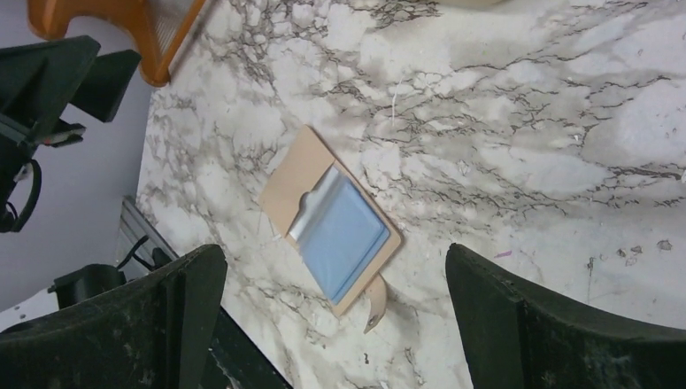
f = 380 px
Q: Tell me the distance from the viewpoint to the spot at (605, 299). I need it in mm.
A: Roughly 210 mm from the viewpoint.
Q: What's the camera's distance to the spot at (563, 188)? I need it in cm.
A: The camera is 22.7 cm from the spot at (563, 188).
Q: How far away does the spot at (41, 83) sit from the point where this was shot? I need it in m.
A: It's roughly 0.282 m from the lens.
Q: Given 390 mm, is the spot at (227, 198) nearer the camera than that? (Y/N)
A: N.
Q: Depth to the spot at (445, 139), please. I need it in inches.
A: It's about 11.1 in away.
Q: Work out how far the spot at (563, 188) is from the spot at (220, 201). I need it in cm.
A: Estimated: 40.3 cm.
